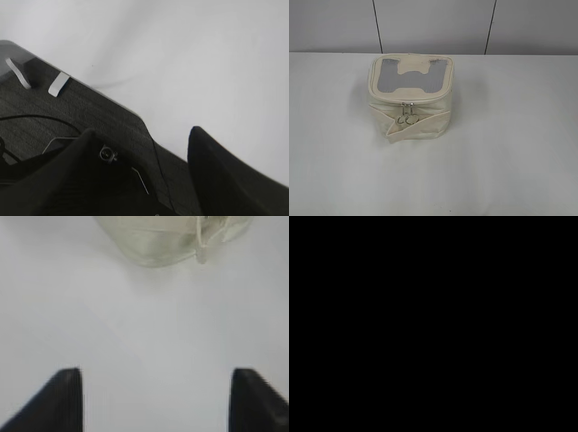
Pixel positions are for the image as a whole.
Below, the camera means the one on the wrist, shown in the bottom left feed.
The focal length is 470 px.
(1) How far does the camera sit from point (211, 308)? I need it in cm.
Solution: Roughly 42.9 centimeters.
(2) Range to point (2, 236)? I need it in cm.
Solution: Roughly 46.8 centimeters.
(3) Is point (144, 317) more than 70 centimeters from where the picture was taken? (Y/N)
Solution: N.
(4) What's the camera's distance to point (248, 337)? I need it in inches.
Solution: Roughly 16.3 inches.
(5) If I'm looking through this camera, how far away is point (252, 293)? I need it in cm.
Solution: Roughly 44.2 centimeters.
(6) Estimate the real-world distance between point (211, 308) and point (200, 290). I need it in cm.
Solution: Roughly 2.3 centimeters.
